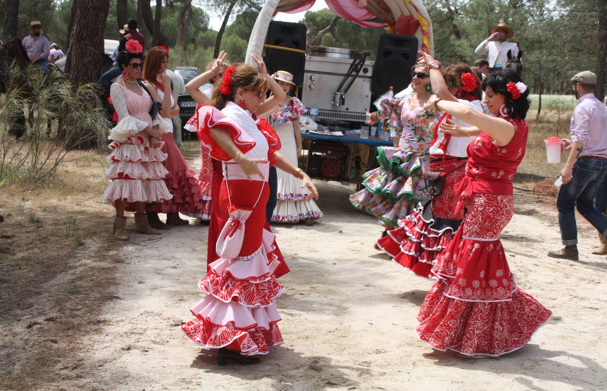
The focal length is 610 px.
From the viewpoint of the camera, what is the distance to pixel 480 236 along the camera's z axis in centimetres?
401

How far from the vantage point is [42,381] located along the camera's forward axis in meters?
3.35

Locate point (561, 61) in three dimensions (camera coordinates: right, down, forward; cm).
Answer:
(828, -432, 1941)

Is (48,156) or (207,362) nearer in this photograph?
(207,362)

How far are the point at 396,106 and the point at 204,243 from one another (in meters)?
2.57

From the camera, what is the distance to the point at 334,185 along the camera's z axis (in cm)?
1182

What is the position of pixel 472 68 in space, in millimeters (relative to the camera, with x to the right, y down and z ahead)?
(1875, -1405, 6703)

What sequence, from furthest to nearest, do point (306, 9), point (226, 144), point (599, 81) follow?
point (599, 81), point (306, 9), point (226, 144)

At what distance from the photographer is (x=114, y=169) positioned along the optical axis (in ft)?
20.3

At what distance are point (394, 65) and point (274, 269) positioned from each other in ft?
20.3

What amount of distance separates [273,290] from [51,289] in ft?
6.80

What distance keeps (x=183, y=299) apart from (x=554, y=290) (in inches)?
133

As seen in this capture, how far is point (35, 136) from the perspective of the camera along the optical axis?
8.23m

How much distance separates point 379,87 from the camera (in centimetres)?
955

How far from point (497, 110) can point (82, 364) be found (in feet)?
10.0

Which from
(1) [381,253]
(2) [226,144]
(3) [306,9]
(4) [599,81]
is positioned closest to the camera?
(2) [226,144]

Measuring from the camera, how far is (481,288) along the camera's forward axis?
13.0 ft

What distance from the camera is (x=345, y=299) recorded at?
205 inches

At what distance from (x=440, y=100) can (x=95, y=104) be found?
26.7 feet

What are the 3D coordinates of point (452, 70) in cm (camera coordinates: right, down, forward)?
(129, -109, 526)

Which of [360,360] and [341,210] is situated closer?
[360,360]

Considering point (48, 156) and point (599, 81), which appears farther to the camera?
point (599, 81)

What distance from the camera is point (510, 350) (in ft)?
13.0
